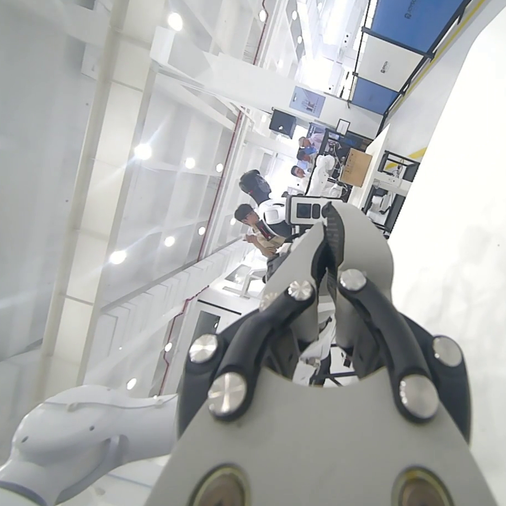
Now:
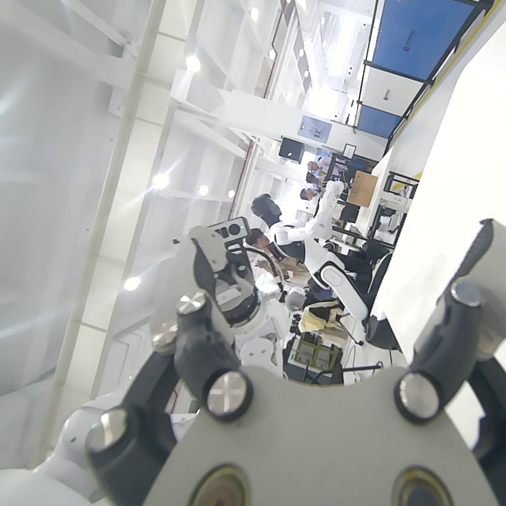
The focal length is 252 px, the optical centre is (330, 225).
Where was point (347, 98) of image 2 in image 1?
[342, 69]
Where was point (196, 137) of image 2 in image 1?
[181, 105]
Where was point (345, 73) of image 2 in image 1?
[341, 41]
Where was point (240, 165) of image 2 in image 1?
[228, 137]
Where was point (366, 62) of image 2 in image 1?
[364, 29]
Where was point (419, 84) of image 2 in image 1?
[419, 57]
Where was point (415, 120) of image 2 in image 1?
[412, 96]
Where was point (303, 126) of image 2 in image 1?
[295, 98]
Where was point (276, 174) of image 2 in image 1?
[266, 148]
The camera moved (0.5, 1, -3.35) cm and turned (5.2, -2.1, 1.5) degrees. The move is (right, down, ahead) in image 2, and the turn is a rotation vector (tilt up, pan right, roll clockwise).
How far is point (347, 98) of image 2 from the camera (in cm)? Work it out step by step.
Match in image 1: (342, 69)
Lens distortion: small
With the camera's turn undone = (342, 69) rotated by (-5.2, 2.1, -1.5) degrees = (347, 98)
Parallax in x = 347 - 347 = 0 px, too small to triangulate
Depth by eye: about 496.6 cm
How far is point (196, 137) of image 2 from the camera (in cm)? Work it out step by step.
Match in image 1: (181, 105)
Lens distortion: small
With the camera's turn undone = (181, 105) rotated by (-5.2, 2.1, -1.5) degrees = (196, 138)
Parallax in y = 138 - 137 = 1 px, too small to triangulate
Depth by eye: about 379.2 cm
